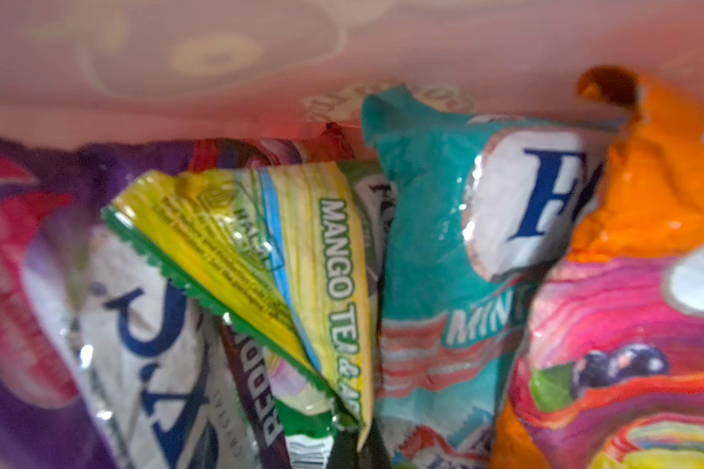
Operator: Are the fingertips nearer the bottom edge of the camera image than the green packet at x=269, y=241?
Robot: Yes.
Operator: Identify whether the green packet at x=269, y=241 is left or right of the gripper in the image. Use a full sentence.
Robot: In the photo, the green packet at x=269, y=241 is found to the left of the gripper.
